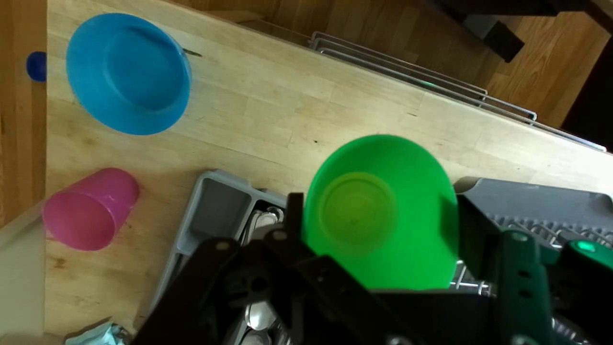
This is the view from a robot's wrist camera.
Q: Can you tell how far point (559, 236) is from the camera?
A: Depth: 44.9 cm.
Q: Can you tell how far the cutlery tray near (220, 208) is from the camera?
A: Depth: 45.2 cm.
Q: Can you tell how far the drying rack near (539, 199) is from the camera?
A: Depth: 43.9 cm.
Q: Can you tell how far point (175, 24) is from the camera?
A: Depth: 36.9 cm.
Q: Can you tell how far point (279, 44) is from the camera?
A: Depth: 37.9 cm.
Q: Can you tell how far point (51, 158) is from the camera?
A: Depth: 43.2 cm.
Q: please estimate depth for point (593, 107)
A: 122.5 cm or so.
